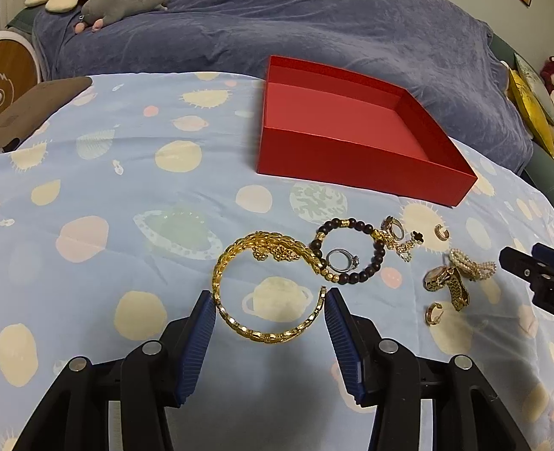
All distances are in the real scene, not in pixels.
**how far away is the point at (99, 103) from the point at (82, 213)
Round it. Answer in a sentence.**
The direct distance between the point at (82, 213) and the point at (99, 103) works out to 0.21 m.

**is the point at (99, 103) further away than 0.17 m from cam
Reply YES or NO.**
YES

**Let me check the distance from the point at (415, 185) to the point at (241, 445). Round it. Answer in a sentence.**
As the crow flies, the point at (415, 185) to the point at (241, 445) is 0.26 m.

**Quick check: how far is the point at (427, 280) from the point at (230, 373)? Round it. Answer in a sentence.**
The distance from the point at (427, 280) to the point at (230, 373) is 0.17 m.

